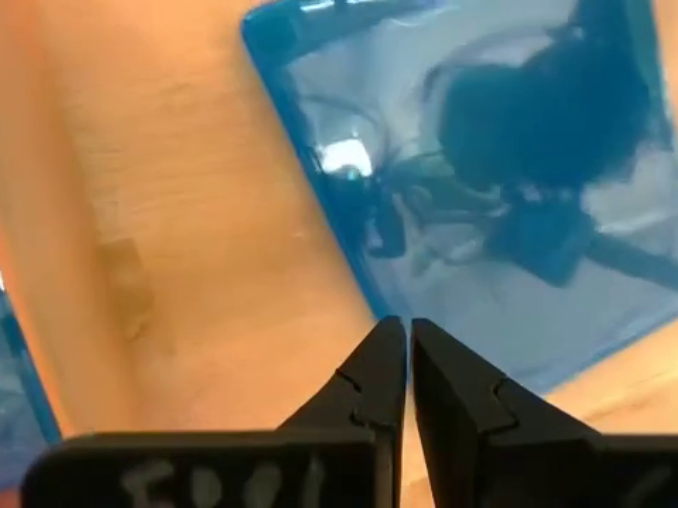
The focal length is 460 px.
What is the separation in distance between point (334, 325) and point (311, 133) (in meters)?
0.070

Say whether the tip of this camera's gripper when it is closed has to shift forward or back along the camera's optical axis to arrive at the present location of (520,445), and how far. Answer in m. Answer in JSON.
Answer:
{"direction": "back", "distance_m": 0.060}

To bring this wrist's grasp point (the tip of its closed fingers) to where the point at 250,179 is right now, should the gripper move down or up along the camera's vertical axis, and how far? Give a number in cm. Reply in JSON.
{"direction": "up", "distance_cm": 4.5}

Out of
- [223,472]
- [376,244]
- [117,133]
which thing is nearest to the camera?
[223,472]

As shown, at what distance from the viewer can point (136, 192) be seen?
0.149 m

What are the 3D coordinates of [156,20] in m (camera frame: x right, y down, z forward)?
(-0.054, -0.069, 0.139)

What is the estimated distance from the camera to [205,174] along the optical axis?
0.497 feet

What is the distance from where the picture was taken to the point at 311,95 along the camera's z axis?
15.1 cm

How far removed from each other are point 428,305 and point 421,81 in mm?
82

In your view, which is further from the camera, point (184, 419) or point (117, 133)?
point (184, 419)

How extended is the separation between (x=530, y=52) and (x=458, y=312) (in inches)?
3.94

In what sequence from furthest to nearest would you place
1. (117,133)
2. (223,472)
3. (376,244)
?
1. (376,244)
2. (117,133)
3. (223,472)

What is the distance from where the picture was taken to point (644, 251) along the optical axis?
0.190 m

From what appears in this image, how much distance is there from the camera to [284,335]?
0.554 feet

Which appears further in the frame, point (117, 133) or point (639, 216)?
point (639, 216)

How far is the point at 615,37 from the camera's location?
0.164 metres

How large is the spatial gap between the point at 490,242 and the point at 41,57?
0.158 m

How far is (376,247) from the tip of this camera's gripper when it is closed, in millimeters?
63

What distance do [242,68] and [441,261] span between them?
0.317ft

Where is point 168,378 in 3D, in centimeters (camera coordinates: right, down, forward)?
(-6.0, 4.4, 16.5)

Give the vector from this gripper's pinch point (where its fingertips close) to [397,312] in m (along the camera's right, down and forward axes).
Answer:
(0.005, 0.002, 0.066)

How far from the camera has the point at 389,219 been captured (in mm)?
165

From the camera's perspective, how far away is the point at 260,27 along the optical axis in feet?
0.468

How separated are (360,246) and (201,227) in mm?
55

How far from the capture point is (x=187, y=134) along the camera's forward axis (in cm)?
14.8

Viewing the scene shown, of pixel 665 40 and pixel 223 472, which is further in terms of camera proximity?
pixel 665 40

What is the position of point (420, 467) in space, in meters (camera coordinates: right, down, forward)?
(0.035, 0.093, 0.194)
